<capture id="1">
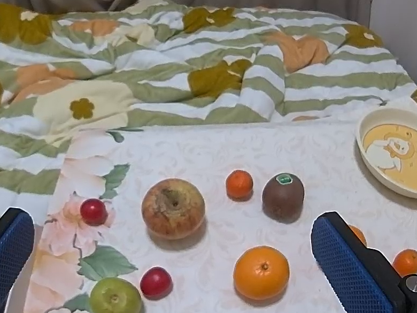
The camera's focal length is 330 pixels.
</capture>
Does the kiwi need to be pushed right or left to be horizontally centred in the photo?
Left

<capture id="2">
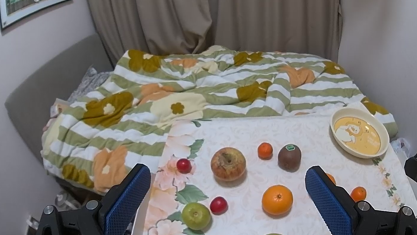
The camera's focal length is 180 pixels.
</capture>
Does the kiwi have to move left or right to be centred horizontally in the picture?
Left

